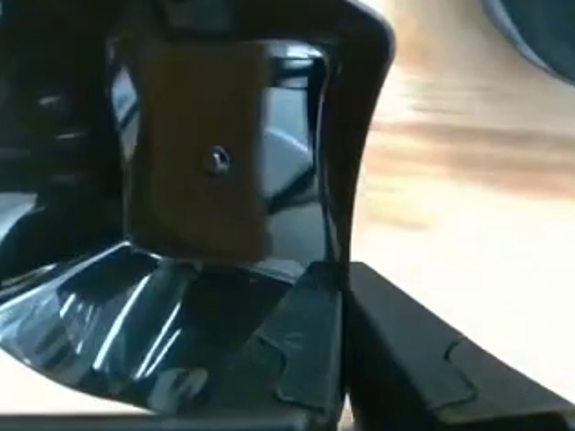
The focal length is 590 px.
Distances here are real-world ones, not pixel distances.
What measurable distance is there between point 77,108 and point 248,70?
0.139ft

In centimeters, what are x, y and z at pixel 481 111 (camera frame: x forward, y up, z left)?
(13.9, 2.5, -4.6)

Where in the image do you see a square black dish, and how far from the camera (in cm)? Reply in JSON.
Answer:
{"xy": [151, 173], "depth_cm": 13.2}

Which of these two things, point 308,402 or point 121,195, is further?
point 121,195

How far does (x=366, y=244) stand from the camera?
0.155 meters

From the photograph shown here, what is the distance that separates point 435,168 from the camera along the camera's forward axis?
0.145 meters

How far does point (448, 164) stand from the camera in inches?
5.68

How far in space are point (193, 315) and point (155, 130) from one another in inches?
1.64

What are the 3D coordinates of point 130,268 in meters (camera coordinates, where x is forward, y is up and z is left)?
(0.136, -0.012, 0.036)

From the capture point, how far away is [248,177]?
12.6cm

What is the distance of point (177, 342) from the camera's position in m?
0.130

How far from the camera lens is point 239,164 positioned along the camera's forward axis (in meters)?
0.126

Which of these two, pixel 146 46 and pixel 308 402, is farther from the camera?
pixel 146 46

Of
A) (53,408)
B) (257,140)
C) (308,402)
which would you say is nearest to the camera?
(308,402)

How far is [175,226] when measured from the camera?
0.133m

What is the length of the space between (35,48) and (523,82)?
0.112m

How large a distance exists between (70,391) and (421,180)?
12.3 cm

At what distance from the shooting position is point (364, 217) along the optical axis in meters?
0.152
